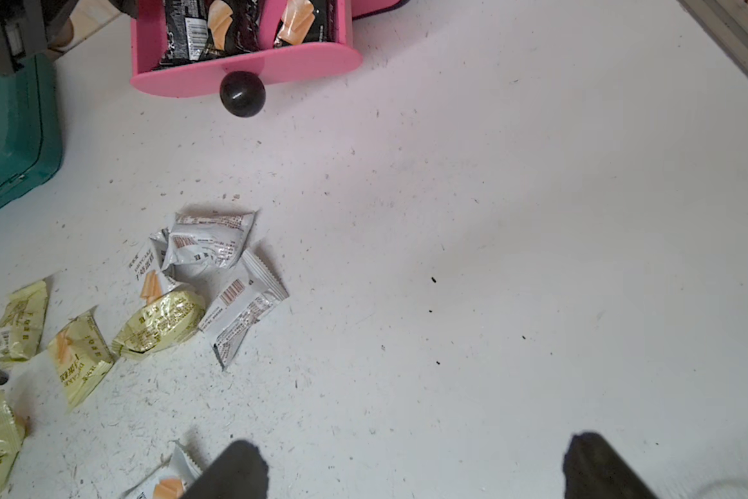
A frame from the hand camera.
Would you need to subtract from the white packet at (252, 293)'s x-coordinate to reach the centre's x?
no
To drag the black cookie packet at (184, 0) toward the middle of the image, which side of it do you hold, right or left?
right
